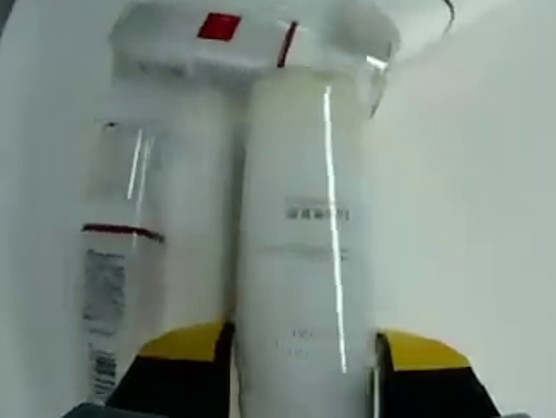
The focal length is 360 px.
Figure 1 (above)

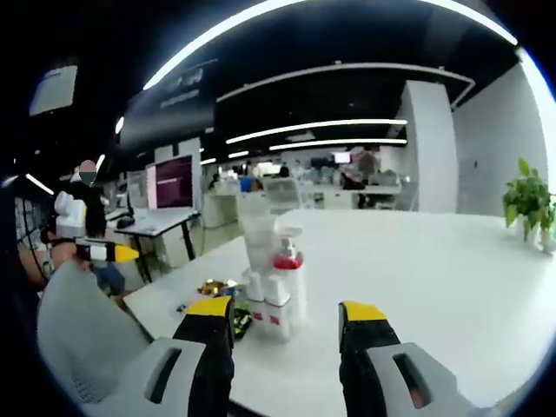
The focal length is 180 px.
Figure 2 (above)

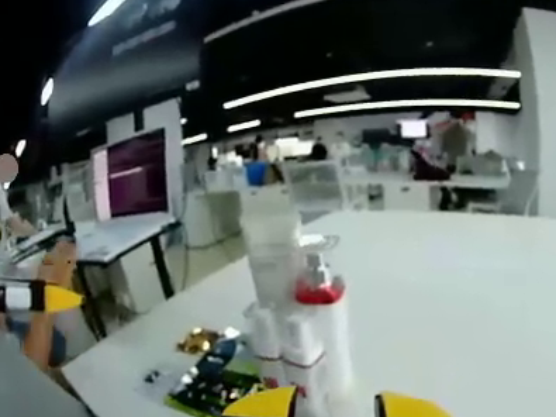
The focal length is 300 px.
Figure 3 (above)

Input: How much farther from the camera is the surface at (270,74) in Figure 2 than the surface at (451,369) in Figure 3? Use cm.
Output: 217.3 cm
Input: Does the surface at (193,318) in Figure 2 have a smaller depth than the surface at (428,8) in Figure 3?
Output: Yes
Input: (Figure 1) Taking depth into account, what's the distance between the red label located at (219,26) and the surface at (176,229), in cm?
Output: 8.3 cm
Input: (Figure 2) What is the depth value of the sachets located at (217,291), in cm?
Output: 38.0 cm
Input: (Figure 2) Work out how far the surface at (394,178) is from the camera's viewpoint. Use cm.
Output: 334.5 cm
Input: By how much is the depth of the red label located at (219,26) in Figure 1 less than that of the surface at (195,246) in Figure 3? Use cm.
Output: 371.1 cm
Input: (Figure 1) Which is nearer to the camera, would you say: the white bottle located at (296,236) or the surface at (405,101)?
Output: The white bottle located at (296,236)
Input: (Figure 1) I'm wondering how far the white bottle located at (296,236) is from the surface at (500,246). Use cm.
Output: 9.4 cm
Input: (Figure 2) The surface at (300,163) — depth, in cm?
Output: 511.2 cm
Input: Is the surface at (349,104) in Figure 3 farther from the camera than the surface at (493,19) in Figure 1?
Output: Yes
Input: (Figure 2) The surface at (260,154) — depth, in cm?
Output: 502.1 cm
